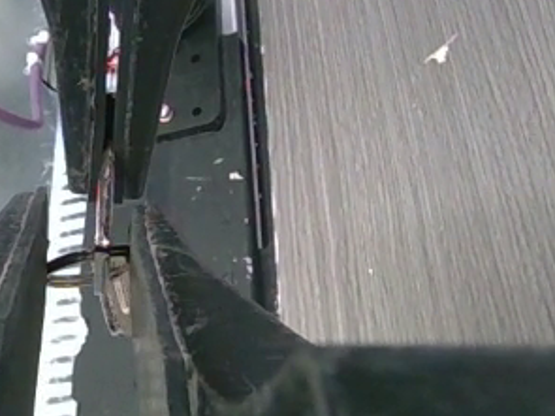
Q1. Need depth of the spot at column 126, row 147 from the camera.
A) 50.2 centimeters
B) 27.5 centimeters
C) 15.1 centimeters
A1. C

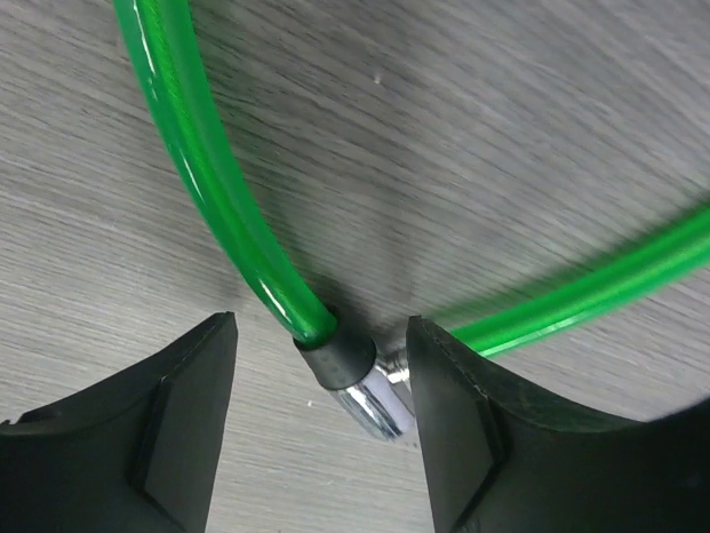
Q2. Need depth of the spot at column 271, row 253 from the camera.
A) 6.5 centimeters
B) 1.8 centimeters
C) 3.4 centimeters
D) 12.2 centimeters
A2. D

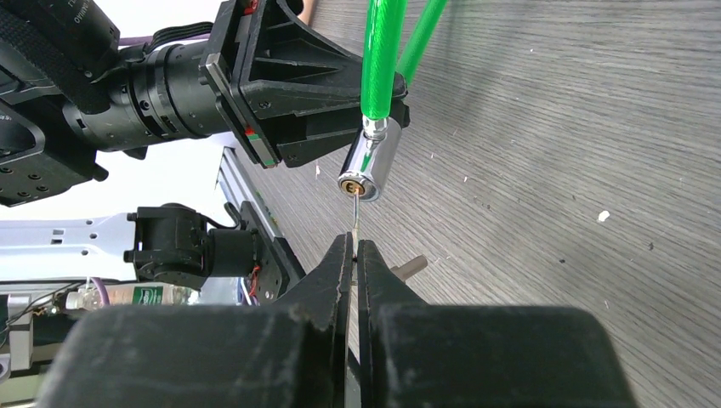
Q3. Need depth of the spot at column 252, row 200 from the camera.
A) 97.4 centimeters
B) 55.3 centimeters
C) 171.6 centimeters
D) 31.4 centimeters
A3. B

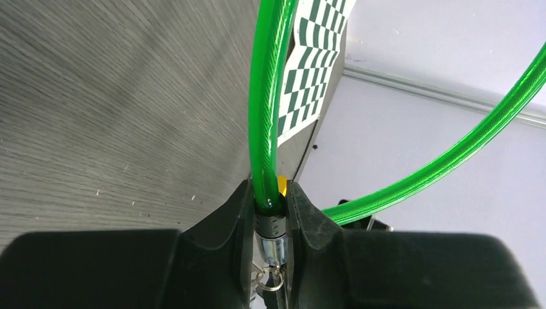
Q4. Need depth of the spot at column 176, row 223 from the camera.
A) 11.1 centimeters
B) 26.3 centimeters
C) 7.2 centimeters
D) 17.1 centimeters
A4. B

